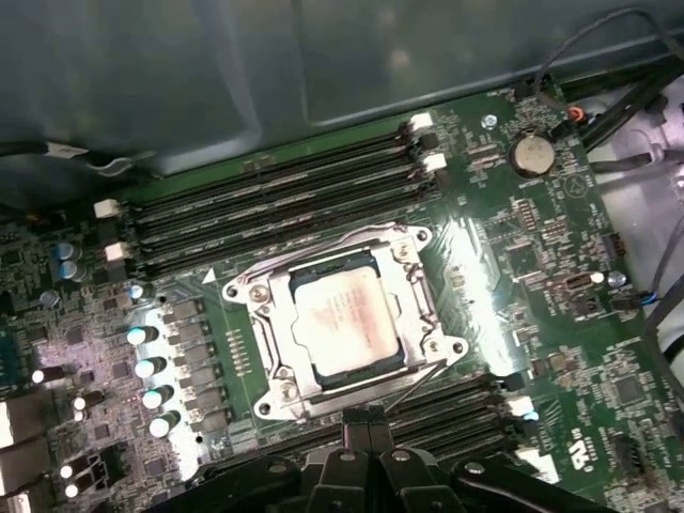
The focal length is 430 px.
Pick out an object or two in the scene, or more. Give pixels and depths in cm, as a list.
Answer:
- cpu cover [412, 305]: 19.6 cm
- thin locking lever [419, 383]: 19.7 cm

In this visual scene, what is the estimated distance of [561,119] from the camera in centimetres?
21.8

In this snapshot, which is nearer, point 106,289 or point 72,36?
point 72,36

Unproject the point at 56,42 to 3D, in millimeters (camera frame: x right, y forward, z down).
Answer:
(-76, 112, -58)

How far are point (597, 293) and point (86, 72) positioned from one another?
23.2cm

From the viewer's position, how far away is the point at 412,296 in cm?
19.7

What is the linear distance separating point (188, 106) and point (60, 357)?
0.129m

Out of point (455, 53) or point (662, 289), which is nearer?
point (455, 53)

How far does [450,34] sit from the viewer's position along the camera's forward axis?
0.161 m

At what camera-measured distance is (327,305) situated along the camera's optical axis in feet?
0.632

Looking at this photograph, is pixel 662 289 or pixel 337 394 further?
pixel 662 289

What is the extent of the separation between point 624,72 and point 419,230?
158 millimetres

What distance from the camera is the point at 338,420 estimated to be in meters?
0.194

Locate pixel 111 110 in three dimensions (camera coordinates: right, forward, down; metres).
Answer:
(-0.080, 0.148, -0.053)

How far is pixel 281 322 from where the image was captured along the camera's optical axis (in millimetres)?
193

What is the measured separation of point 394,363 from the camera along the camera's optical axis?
0.195 m

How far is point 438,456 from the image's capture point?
19.0cm

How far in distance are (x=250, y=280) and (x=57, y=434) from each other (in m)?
0.110
